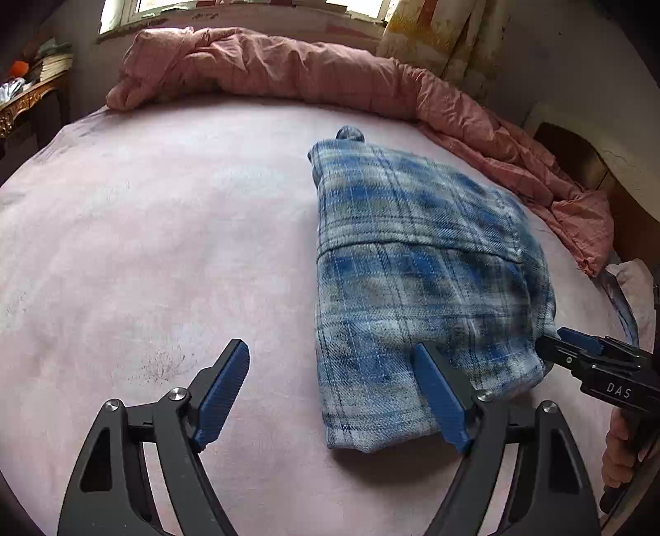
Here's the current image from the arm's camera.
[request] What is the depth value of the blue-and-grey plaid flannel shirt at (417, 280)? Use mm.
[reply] 125 mm
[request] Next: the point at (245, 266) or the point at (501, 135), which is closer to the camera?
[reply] The point at (245, 266)
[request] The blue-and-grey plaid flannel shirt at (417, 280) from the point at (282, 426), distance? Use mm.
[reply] 103 mm
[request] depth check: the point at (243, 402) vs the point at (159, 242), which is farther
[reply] The point at (159, 242)
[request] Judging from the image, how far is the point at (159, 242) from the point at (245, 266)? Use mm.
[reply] 79 mm
